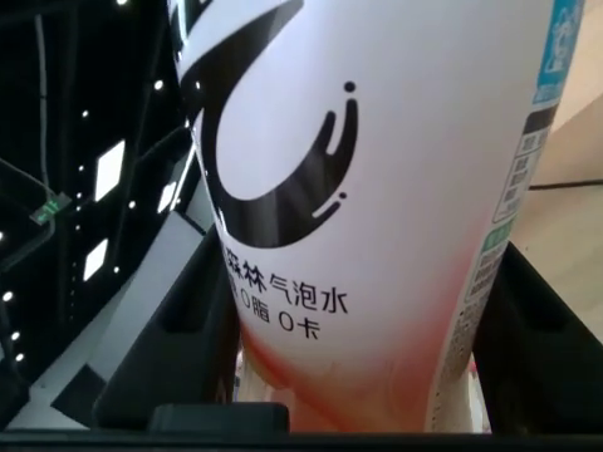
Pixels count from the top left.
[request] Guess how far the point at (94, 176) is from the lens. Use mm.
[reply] 3994
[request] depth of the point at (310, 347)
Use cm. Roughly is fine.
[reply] 7
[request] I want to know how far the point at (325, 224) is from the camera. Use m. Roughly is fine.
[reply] 0.06
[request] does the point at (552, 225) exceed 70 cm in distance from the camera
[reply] no
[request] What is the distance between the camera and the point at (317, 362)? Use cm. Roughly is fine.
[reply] 7
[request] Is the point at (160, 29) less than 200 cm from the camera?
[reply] no
